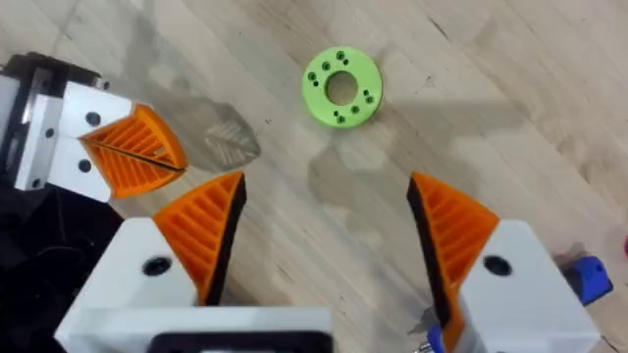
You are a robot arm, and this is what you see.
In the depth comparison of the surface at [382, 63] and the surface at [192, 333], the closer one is the surface at [192, 333].
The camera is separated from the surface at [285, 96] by 43.2 cm.
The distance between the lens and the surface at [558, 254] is 41.4 cm.
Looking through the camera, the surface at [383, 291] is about 45.7 cm away.
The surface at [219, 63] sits 43.7 cm from the camera.
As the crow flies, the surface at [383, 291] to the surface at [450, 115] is 23.3 cm.
